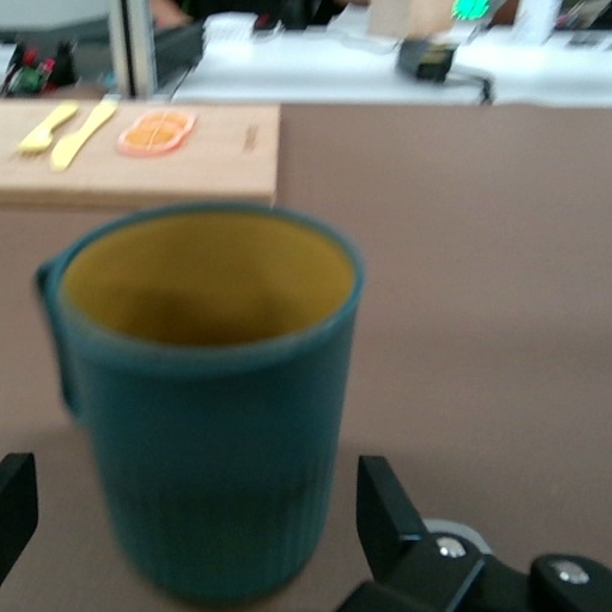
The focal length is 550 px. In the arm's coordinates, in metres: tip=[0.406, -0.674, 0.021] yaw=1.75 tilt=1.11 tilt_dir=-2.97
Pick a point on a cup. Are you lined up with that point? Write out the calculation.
Cup: pixel (203, 317)
Going straight down, the gripper lands at: (200, 541)
Offset right in the image: about 0.002 m
Offset up in the image: about 0.045 m
Image right, in the arm's axes = (cos(yaw), sin(yaw)) = (cos(1.75), sin(1.75)) = (-0.178, 0.984)
Image up, in the arm's axes = (-sin(yaw), cos(yaw)) = (-0.984, -0.178)
Move = offset right * image right + offset up * image up = 0.002 * (-0.178, 0.984) + 0.045 * (-0.984, -0.178) = (-0.045, -0.006) m
Target = tip + move = (0.406, -0.674) + (-0.045, -0.006) = (0.361, -0.680) m
Length of the move = sqrt((-0.045)^2 + (-0.006)^2) = 0.045 m
Lined up (within 0.02 m)? 0.045 >= 0.02, so no
